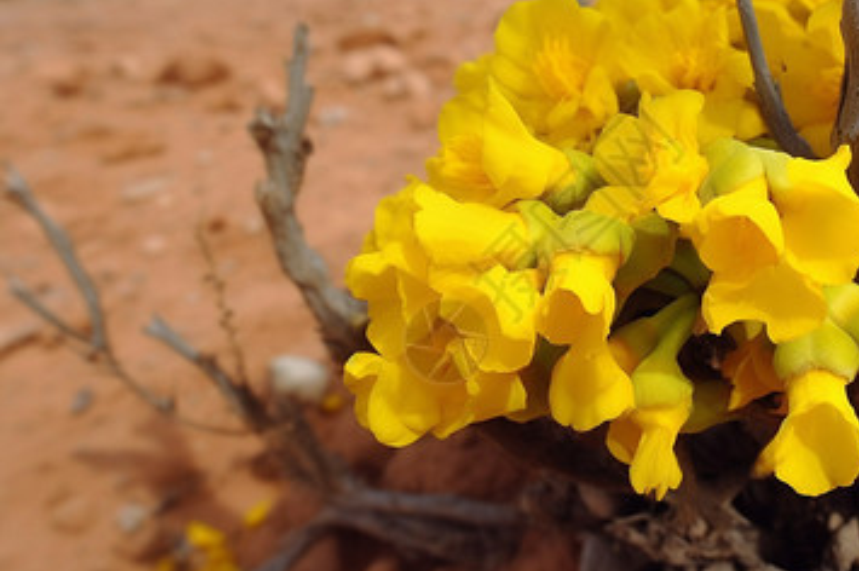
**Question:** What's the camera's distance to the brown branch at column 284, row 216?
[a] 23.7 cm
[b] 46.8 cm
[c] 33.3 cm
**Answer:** b

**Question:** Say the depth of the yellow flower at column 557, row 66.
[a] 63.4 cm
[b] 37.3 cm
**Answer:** b

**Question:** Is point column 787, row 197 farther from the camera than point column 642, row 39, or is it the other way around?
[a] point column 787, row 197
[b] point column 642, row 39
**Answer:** b

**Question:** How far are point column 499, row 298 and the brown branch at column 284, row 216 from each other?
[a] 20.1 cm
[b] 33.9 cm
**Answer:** a

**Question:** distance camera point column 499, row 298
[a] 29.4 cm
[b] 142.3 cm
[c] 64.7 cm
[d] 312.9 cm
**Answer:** a

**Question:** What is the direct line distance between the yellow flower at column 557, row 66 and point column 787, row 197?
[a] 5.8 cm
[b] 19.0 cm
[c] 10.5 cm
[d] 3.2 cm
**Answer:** c

